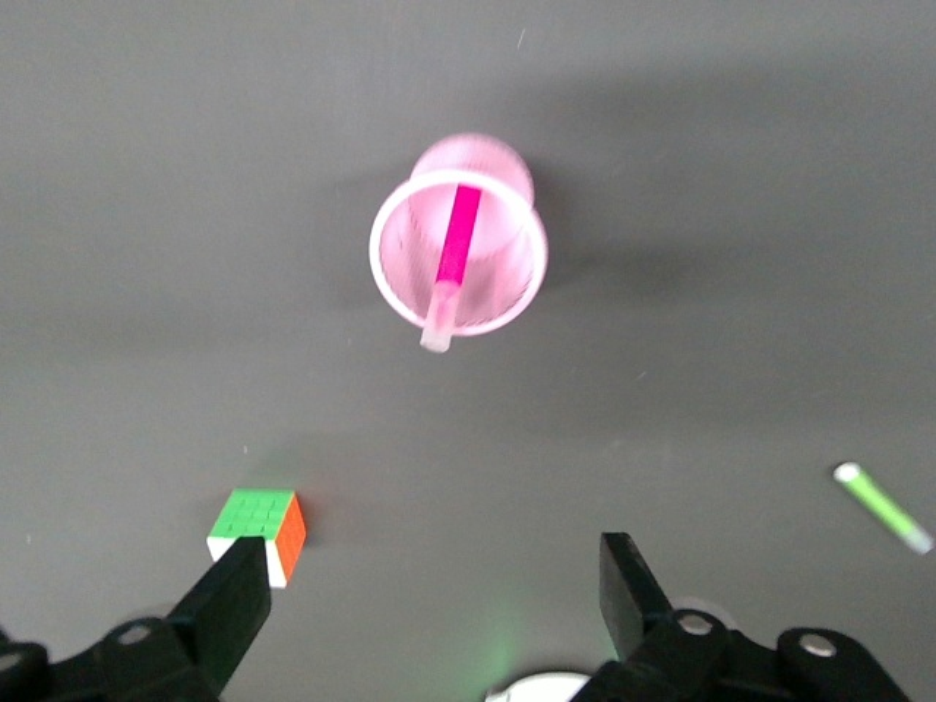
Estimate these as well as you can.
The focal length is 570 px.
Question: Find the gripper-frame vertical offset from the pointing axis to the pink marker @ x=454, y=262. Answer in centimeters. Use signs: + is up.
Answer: 10.0

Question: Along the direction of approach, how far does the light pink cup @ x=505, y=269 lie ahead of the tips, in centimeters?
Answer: 19.6

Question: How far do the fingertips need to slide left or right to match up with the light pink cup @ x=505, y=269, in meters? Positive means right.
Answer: 0.030

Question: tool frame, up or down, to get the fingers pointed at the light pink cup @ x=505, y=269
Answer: up

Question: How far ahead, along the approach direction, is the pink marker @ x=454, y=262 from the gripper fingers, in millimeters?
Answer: 150

